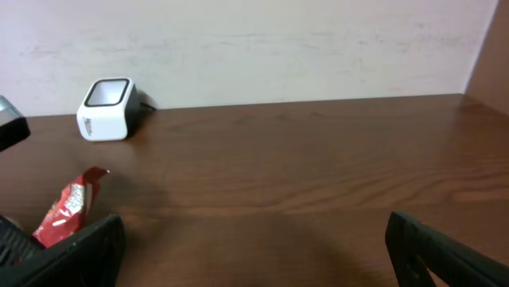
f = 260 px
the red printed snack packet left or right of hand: left
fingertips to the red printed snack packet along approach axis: 7.0 centimeters
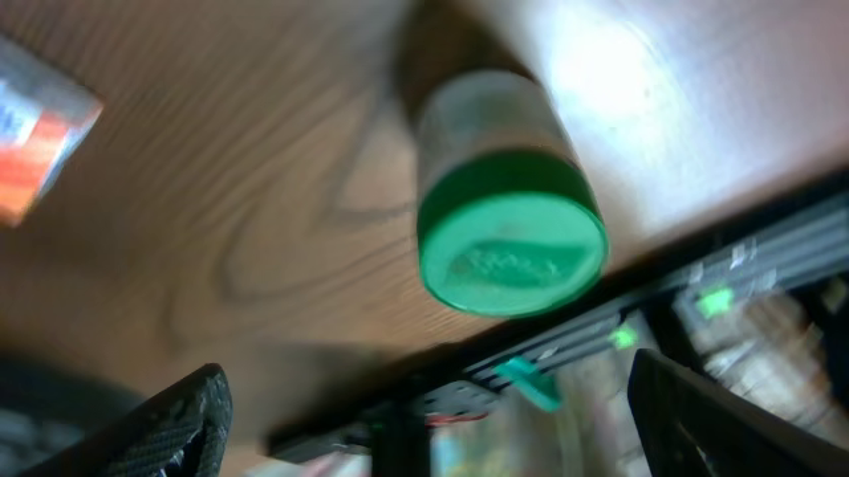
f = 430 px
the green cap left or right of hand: right
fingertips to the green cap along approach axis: 5.3 centimeters
